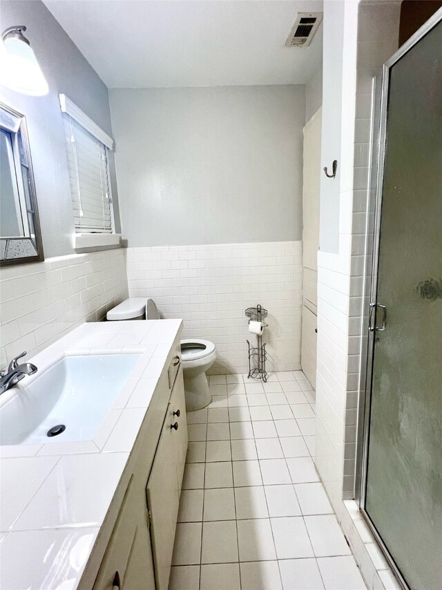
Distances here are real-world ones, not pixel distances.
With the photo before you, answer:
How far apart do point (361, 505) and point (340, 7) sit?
199 centimetres

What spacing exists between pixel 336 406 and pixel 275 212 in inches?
66.7

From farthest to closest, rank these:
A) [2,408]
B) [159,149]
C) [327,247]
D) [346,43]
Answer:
1. [159,149]
2. [327,247]
3. [346,43]
4. [2,408]

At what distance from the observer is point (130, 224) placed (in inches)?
98.7

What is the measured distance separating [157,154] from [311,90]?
128 centimetres

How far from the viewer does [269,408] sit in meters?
2.23

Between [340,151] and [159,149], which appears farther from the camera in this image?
[159,149]

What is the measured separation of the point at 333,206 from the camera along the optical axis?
51.3 inches

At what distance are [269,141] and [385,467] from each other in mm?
2312

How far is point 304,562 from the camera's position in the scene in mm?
1196

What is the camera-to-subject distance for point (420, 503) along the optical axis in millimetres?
917

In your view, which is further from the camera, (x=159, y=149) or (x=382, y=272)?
(x=159, y=149)

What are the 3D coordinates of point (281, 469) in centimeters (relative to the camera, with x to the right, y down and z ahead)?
(34, 98, 166)

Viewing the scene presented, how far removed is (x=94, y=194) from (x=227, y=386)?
6.01 ft

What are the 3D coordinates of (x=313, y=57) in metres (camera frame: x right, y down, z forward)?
(0.62, -1.61, 2.01)

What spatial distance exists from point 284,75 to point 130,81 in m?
1.16

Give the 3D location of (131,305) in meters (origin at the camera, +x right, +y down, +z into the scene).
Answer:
(-0.65, 0.08, 2.15)

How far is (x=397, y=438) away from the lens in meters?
1.02

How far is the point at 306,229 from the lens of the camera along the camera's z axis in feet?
7.91

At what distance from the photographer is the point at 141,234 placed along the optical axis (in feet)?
8.29

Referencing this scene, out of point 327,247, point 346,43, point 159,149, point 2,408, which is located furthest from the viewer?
point 159,149

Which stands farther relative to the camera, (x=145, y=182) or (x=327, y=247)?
(x=145, y=182)

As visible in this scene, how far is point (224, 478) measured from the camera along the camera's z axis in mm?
1609
